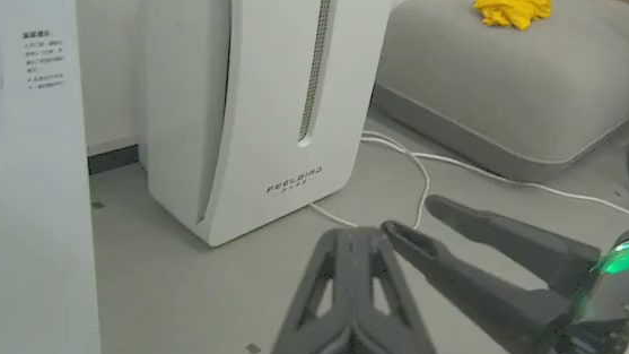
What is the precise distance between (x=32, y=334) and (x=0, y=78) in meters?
0.263

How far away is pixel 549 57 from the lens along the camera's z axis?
1.161 m

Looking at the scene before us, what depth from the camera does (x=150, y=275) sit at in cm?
90.9

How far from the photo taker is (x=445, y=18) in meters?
1.296

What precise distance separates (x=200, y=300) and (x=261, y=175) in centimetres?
22.2

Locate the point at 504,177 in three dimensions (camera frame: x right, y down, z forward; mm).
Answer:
(448, 0, 1286)

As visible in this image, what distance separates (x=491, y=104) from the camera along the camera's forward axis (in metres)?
1.242

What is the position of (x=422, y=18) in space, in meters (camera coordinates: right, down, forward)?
(0.254, -0.375, 1.317)

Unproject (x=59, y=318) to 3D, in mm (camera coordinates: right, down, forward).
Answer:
(-258, 143, 569)

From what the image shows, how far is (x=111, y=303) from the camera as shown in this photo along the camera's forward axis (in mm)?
845

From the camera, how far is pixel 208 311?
86.0cm

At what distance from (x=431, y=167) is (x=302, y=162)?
448mm

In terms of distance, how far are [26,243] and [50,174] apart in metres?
0.069

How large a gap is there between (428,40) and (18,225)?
3.391ft

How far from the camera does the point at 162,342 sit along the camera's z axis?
799mm

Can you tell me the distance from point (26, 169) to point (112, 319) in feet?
1.345

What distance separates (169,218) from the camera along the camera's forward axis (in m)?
1.030

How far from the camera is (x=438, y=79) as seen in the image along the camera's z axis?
1.316m
